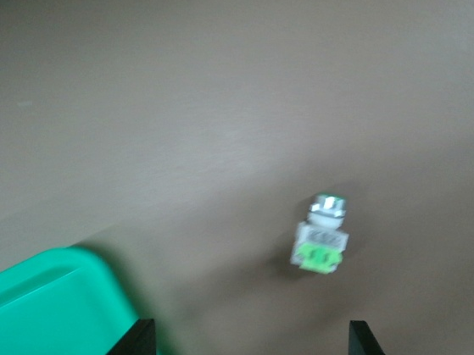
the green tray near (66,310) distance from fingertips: 0.212 m.
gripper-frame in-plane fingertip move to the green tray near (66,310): Left 0.171 m / down 0.042 m.
